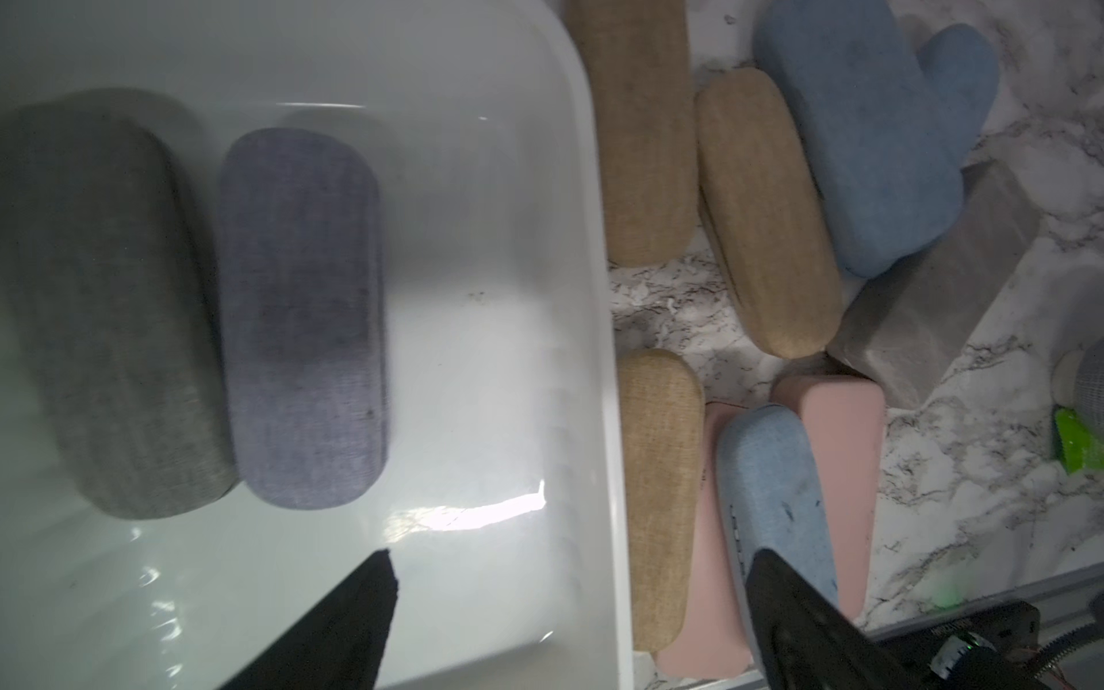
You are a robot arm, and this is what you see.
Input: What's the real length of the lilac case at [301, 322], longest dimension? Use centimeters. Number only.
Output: 15.4
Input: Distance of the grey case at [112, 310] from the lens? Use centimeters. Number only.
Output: 14.8
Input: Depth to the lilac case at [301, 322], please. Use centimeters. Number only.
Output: 16.1
